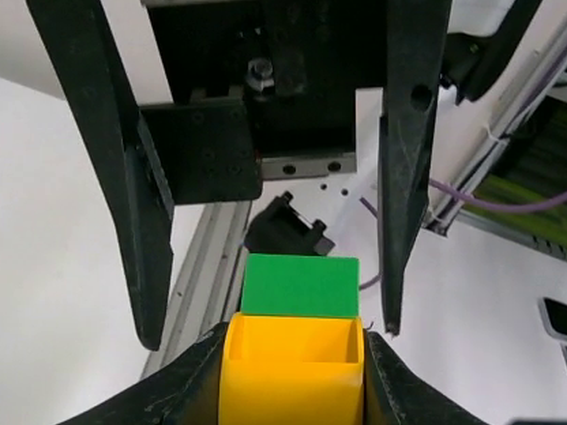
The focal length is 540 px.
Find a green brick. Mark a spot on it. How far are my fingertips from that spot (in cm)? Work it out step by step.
Where the fingertips would meet: at (295, 340), depth ≈ 14.9 cm
Green brick: at (315, 288), depth ≈ 14.4 cm
Ahead = object depth - fingertip depth = 14.4 - 14.9 = -0.5 cm
Right of the fingertips ≈ 0.6 cm
Down from the fingertips ≈ -1.5 cm
Distance = sqrt(ahead^2 + right^2 + down^2) = sqrt((-0.5)^2 + 0.6^2 + (-1.5)^2) = 1.7 cm
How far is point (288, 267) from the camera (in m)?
0.147
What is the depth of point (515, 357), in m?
0.757
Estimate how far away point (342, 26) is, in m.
0.182
